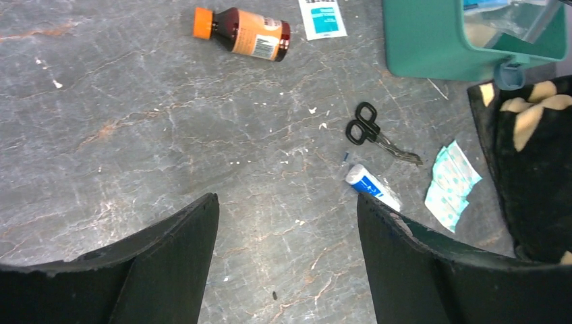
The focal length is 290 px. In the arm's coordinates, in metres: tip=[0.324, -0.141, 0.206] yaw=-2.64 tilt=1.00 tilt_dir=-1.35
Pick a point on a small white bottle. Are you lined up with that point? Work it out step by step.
Small white bottle: pixel (362, 180)
Spot straight below the gripper: (220, 190)
Gap right in the picture ≈ 0.174 m
Gap up in the picture ≈ 0.009 m
Picture right, in the arm's axes = (cos(yaw), sin(yaw)) = (cos(-2.64), sin(-2.64)) = (-0.877, -0.481)
Picture up, in the arm's axes = (-sin(yaw), cos(yaw)) = (0.481, -0.877)
Move = gap right × picture right + gap up × picture up = 0.174 × (-0.877, -0.481) + 0.009 × (0.481, -0.877) = (-0.148, -0.092) m
Goal = tip + move = (0.324, -0.141) + (-0.148, -0.092) = (0.176, -0.233) m
Length of the move = √((-0.148)² + (-0.092)²) = 0.174 m
Lined up (within 0.02 m)? 0.174 ≥ 0.02, so no
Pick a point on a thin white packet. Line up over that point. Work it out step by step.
Thin white packet: pixel (324, 26)
Spot straight below the gripper: (220, 190)
Gap right in the picture ≈ 0.132 m
Gap up in the picture ≈ 0.211 m
Picture right, in the arm's axes = (cos(yaw), sin(yaw)) = (cos(-2.64), sin(-2.64)) = (-0.877, -0.481)
Picture up, in the arm's axes = (-sin(yaw), cos(yaw)) = (0.481, -0.877)
Move = gap right × picture right + gap up × picture up = 0.132 × (-0.877, -0.481) + 0.211 × (0.481, -0.877) = (-0.014, -0.249) m
Goal = tip + move = (0.324, -0.141) + (-0.014, -0.249) = (0.310, -0.390) m
Length of the move = √((-0.014)² + (-0.249)²) = 0.249 m
Lined up already (within 0.02 m)? 0.249 ≥ 0.02, so no
